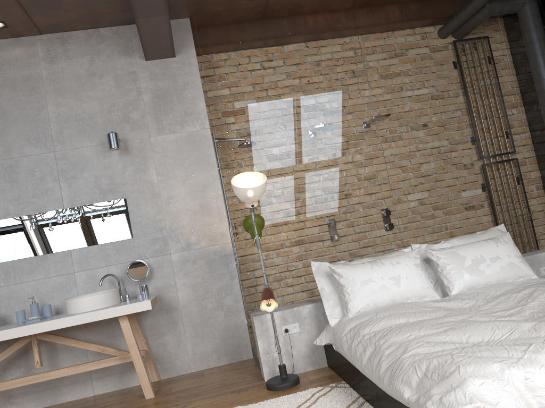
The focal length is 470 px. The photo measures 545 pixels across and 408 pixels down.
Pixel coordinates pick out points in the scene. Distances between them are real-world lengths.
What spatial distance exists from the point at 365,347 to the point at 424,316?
47 cm

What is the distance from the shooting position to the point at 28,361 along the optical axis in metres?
4.13

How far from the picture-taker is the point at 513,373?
1806mm

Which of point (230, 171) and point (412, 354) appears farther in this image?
point (230, 171)

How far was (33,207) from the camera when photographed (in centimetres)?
428

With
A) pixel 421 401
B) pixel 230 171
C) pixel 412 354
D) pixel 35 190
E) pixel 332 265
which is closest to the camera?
pixel 421 401

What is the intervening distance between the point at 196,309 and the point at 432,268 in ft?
7.00

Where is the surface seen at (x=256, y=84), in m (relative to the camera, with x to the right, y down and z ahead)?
(-0.13, -1.02, 4.04)

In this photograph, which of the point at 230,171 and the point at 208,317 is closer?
the point at 230,171

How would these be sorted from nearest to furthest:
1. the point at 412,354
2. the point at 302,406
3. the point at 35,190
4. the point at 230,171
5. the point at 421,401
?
the point at 421,401 → the point at 412,354 → the point at 302,406 → the point at 230,171 → the point at 35,190

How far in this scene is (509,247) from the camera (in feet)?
11.9

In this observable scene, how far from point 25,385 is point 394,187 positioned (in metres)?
3.65

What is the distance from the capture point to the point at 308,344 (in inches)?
144

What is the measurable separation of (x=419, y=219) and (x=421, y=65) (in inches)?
55.6

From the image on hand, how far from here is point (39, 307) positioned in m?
4.05

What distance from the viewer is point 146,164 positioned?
446cm

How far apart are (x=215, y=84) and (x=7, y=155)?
204 cm

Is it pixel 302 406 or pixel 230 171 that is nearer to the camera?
pixel 302 406

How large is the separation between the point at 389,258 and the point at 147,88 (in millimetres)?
2764

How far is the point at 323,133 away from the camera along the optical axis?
161 inches

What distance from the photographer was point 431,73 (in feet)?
14.1

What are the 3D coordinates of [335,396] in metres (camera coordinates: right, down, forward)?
(0.40, 1.21, 2.96)

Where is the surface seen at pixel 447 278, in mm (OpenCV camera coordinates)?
(1300, 550, 3499)
